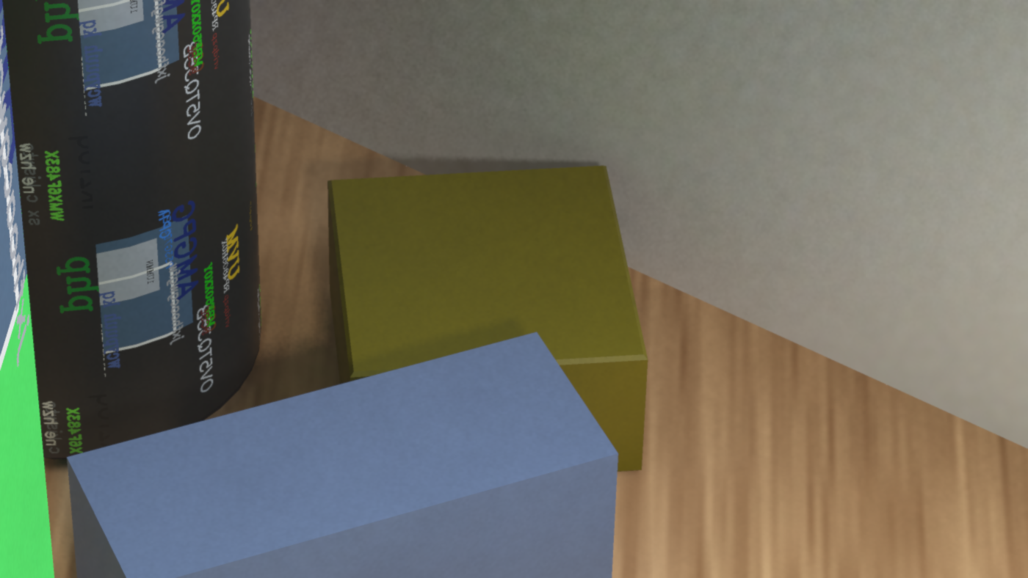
Query: i need the depth for the block at [490, 280]
A) 624 mm
B) 295 mm
C) 906 mm
D) 429 mm
Result: A) 624 mm
Query: is the point at [18, 509] further away than 300 mm from cam
A) No
B) Yes
Result: B) Yes
Query: From where this photo was taken, how far away is the point at [325, 12]?
A) 684 mm
B) 192 mm
C) 362 mm
Result: A) 684 mm
Query: Work out how far the point at [332, 84] is from the camera's viewpoint.
A) 694 mm
B) 398 mm
Result: A) 694 mm
